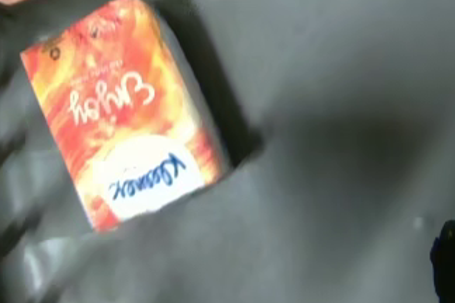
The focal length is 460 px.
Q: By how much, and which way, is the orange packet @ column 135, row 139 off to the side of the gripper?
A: 0.9 in left.
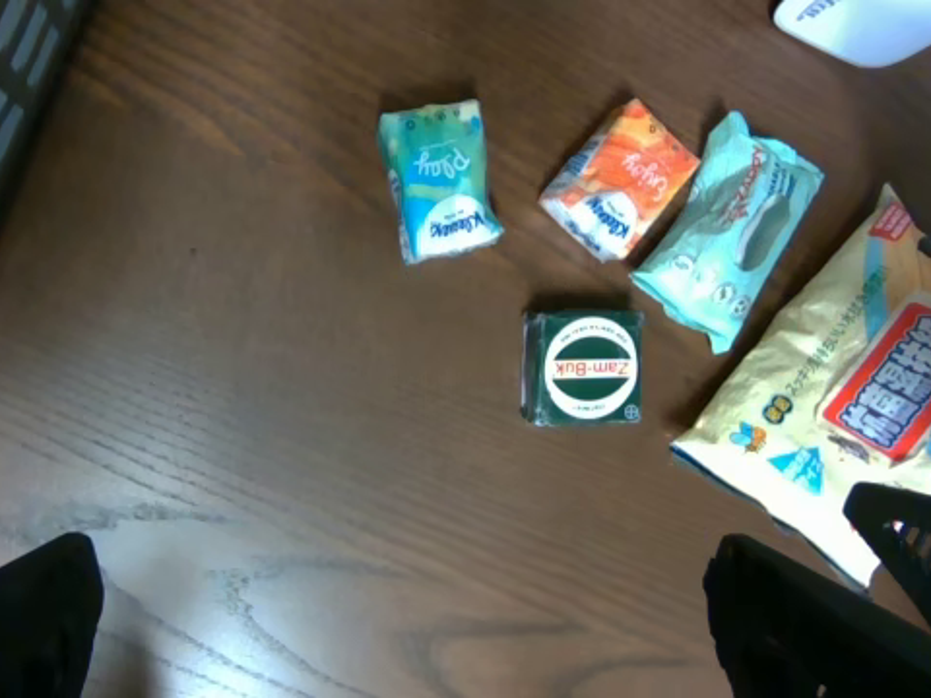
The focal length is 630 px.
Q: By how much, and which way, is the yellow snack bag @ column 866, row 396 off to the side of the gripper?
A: 10.2 in right.
